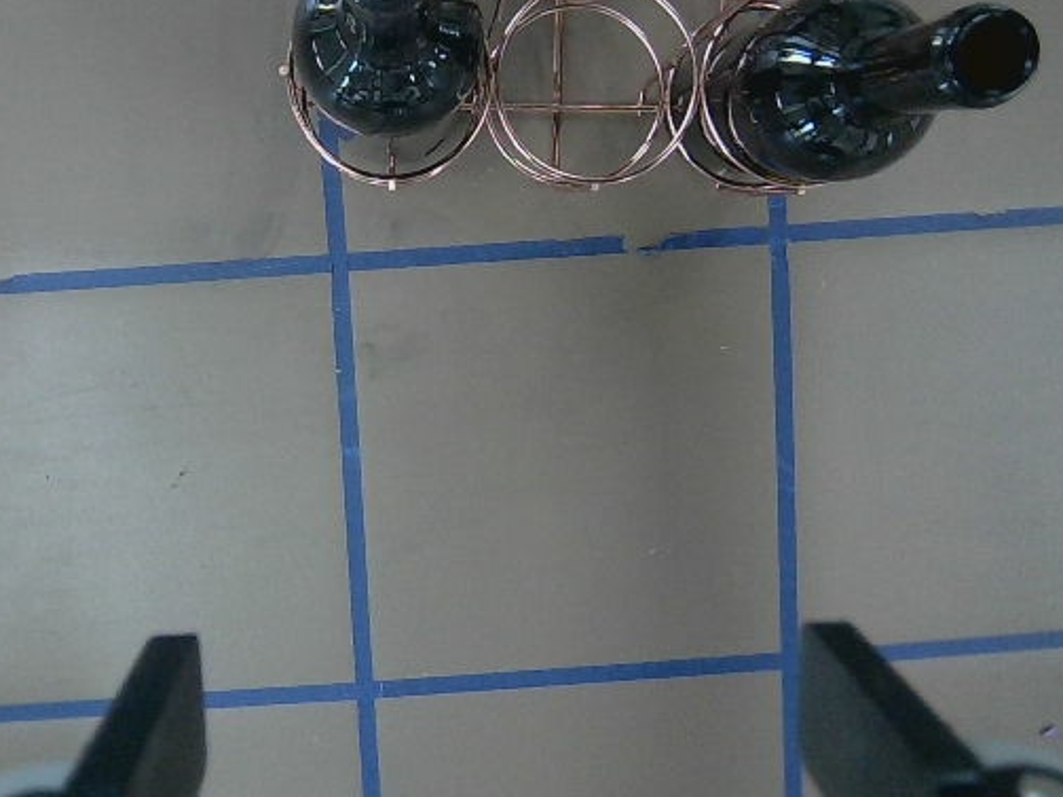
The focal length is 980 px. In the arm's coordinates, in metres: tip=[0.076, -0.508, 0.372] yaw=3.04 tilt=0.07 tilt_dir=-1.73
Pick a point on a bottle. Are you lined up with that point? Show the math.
Bottle: pixel (385, 45)
Going straight down, the gripper lands at: (443, 382)
Error right in the image ~ -0.022 m
Error up in the image ~ 0.136 m
Image right, in the arm's axes = (cos(yaw), sin(yaw)) = (cos(3.04), sin(3.04)) = (-0.995, 0.101)
Image up, in the arm's axes = (-sin(yaw), cos(yaw)) = (-0.101, -0.995)
Move = error right * image right + error up * image up = -0.022 * (-0.995, 0.101) + 0.136 * (-0.101, -0.995) = (0.008, -0.138) m
Target = tip + move = (0.076, -0.508) + (0.008, -0.138) = (0.084, -0.646) m
Length of the move = sqrt(0.008**2 + (-0.138)**2) = 0.138 m
Lined up (within 0.02 m)? 0.138 >= 0.02, so no
